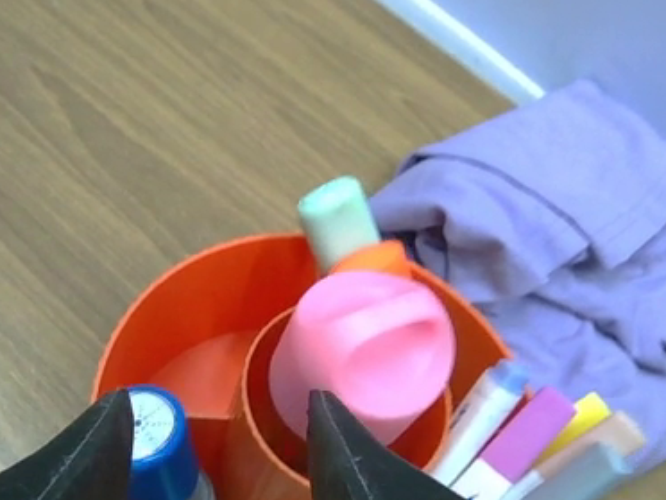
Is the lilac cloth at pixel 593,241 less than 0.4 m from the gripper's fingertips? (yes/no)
Yes.

